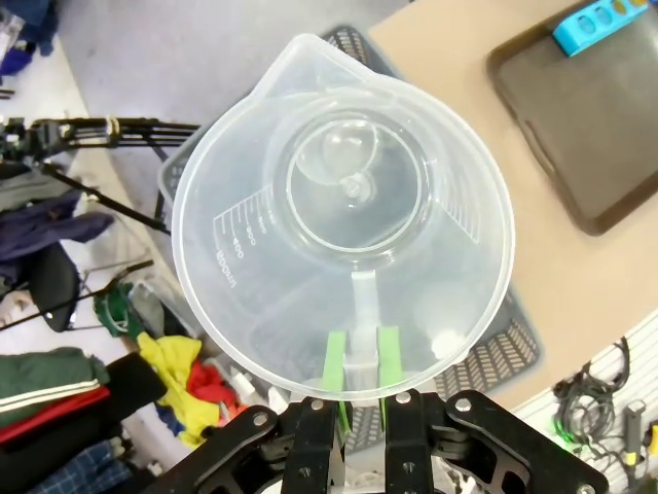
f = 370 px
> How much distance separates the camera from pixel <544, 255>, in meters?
It's about 0.466 meters away.
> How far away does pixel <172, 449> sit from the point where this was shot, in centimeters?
Pixel <172, 449> sits about 196.0 centimeters away.
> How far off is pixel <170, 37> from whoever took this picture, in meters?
Looks like 1.452 meters.
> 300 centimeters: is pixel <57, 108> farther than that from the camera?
No
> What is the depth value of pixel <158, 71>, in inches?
That's 59.1 inches.
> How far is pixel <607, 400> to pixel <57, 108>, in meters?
Looks like 2.737 meters.
